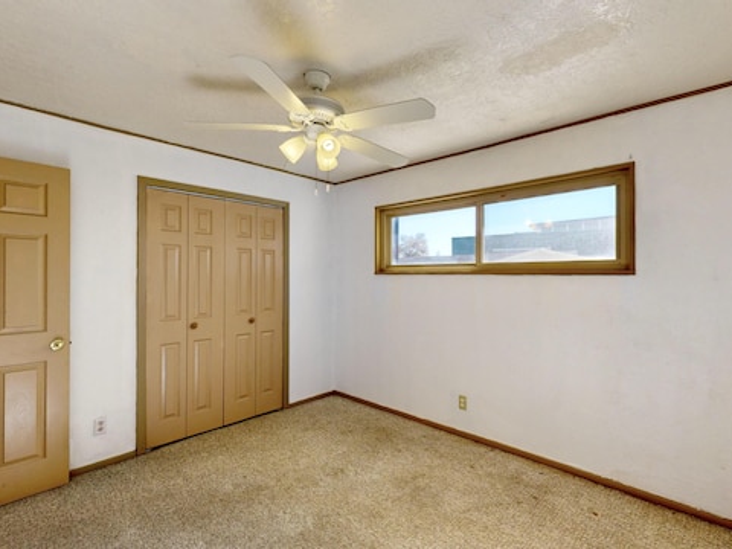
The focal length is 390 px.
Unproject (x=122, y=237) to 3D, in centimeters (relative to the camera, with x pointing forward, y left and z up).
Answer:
(300, 178, 28)

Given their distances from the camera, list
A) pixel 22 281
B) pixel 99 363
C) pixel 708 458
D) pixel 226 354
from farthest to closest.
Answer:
pixel 226 354
pixel 99 363
pixel 22 281
pixel 708 458

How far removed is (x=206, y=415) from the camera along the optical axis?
3.43m

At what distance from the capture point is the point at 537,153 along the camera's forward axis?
2.74 metres

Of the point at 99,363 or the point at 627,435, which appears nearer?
the point at 627,435

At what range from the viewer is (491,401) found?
3020 millimetres

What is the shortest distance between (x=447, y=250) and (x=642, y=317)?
1597 mm

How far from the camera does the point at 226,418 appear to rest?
3562 mm

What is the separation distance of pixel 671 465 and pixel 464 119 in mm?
2440

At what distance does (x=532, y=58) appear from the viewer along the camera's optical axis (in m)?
1.82

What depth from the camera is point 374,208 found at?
3.98 metres

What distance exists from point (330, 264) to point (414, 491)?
2586 millimetres

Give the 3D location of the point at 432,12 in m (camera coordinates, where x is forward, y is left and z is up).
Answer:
(1.52, -0.27, 1.03)

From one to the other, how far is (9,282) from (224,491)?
1.78m

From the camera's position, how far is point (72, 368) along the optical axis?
277 cm

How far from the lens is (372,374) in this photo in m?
4.01

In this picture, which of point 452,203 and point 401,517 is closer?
point 401,517

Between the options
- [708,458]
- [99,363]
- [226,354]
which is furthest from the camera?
[226,354]

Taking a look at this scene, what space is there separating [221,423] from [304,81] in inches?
114

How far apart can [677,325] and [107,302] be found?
12.2 ft

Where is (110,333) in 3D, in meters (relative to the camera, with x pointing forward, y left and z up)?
(2.95, 1.84, -0.43)

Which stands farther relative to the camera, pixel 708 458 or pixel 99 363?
pixel 99 363

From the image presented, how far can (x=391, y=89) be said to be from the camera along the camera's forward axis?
2155 millimetres
